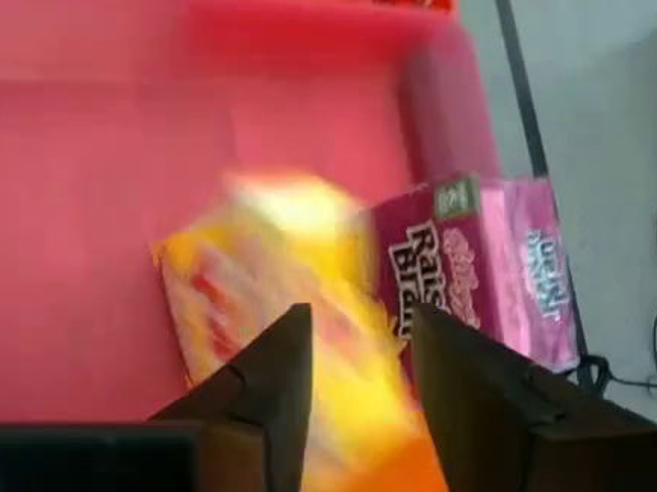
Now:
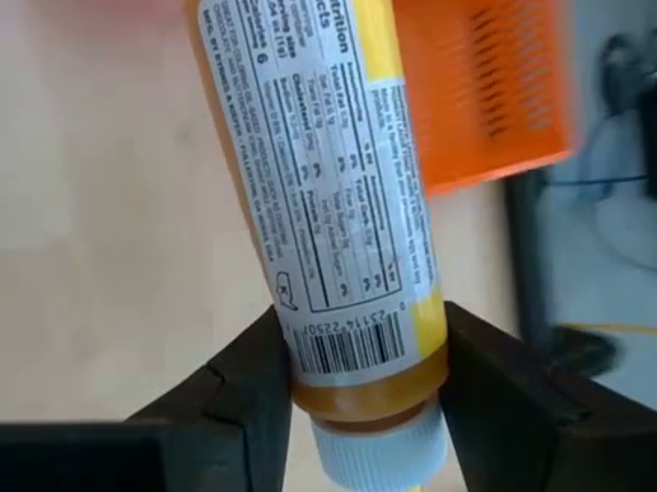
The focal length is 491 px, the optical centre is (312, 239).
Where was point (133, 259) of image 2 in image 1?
out of view
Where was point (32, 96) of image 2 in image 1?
out of view
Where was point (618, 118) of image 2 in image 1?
out of view
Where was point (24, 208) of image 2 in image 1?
out of view
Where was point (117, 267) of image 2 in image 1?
out of view
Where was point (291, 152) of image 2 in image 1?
out of view
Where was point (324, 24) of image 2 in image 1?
out of view
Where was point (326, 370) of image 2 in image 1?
moved
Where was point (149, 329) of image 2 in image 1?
out of view
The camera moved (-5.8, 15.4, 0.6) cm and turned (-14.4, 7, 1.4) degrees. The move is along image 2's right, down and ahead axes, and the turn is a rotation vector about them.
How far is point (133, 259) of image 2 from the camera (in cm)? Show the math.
In image 1: out of view, so can't triangulate
Estimated depth ≈ 20.9 cm
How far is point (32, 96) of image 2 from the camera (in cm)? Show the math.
In image 1: out of view, so can't triangulate
Estimated depth ≈ 18.7 cm
